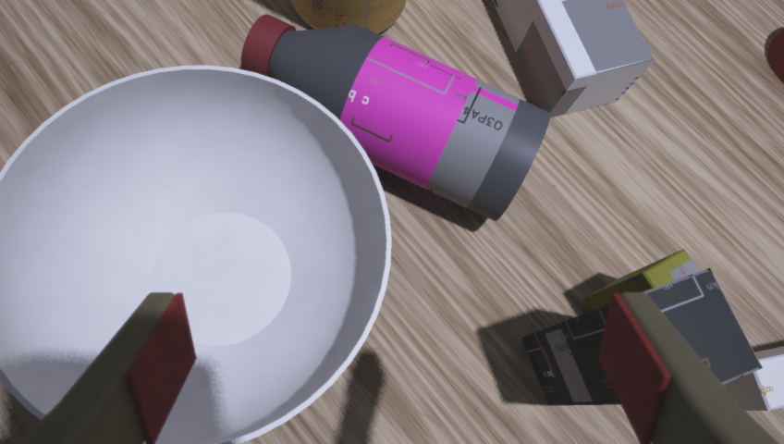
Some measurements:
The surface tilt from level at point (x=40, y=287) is 63°.
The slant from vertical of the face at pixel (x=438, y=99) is 83°.
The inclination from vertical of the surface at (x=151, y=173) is 49°.
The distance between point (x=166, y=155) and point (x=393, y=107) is 0.10 metres.
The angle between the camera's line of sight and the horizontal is 70°.
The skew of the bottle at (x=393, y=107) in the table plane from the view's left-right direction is 25°.
